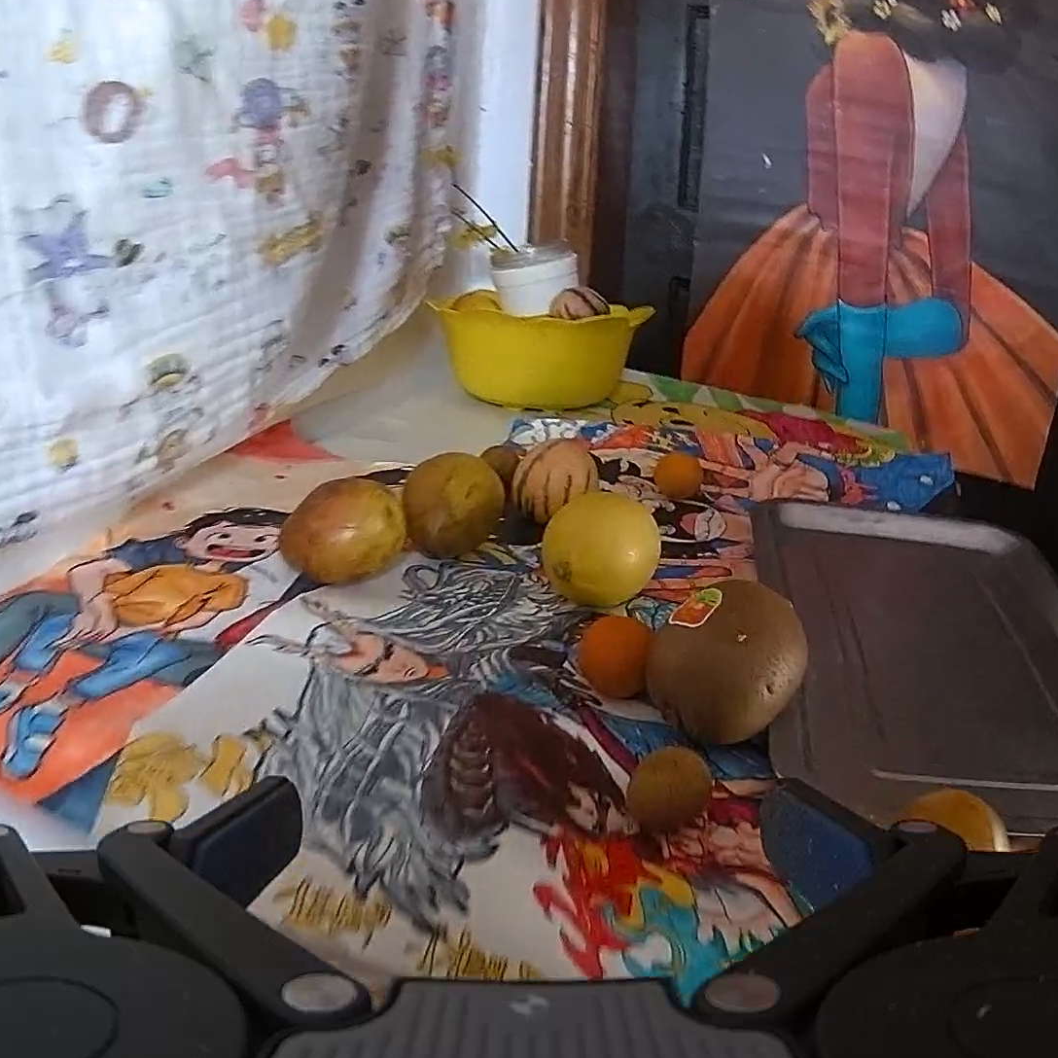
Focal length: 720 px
Sorting the brown kiwi and the framed painting by pixel row counted from the top, largest first, which ends up first in the list: the framed painting or the brown kiwi? Answer: the brown kiwi
If a sonar at the camera pinged, whose echo would come back last, the brown kiwi or the framed painting? Answer: the framed painting
If this photo were rotated 180 degrees, would the brown kiwi end up right of centre? Answer: no
Would the brown kiwi have to move leftward in the picture to reach its centre? Answer: yes
Which arrow key, left or right, moves a cursor on this image from the framed painting toward the yellow lemon? Answer: left
If a card slides sideways across the lens and the framed painting is still visible after the yellow lemon is hidden, which side did the card come from, right or left? Answer: left
